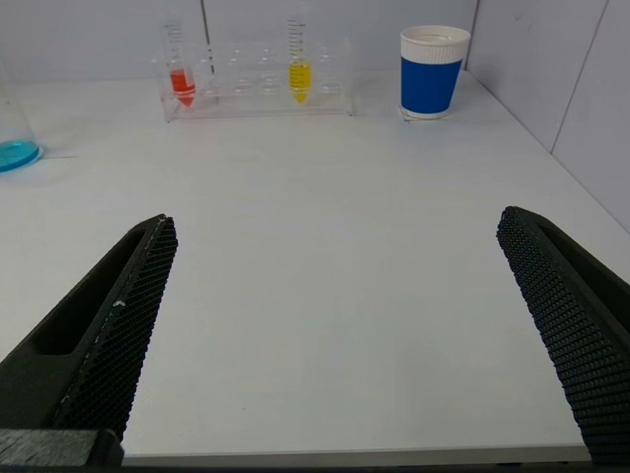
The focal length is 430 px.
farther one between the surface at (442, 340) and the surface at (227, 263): surface at (227, 263)
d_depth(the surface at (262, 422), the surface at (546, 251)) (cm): 11.7
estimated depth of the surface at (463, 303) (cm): 28.1
